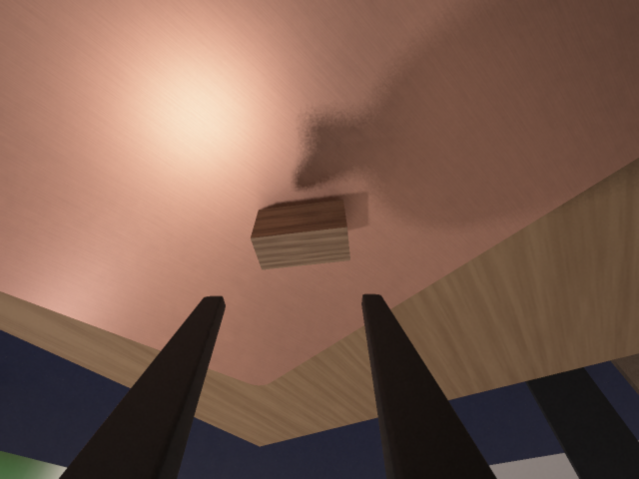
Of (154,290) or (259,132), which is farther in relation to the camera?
(154,290)

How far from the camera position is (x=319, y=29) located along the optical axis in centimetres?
11.5

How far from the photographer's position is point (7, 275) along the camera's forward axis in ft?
0.646

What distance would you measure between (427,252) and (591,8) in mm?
127

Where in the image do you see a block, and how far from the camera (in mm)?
(301,235), 145 mm

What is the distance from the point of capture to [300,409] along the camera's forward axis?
339 millimetres

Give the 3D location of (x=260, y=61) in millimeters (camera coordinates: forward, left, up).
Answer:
(121, 24, 73)

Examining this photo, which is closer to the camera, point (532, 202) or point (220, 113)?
point (220, 113)

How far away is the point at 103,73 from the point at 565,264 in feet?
0.925

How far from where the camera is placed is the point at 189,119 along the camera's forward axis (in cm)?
13.5

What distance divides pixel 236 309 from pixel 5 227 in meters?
0.144

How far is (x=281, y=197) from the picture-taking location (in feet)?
0.529

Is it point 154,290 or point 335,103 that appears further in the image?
point 154,290

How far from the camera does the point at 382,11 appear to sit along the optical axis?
11.2 cm

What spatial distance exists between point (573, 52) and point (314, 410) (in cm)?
36.9

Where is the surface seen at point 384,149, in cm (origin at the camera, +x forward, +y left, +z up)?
(14.5, -3.2, 4.5)

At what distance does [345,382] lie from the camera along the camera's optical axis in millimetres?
300

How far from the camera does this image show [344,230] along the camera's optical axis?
14.3 centimetres
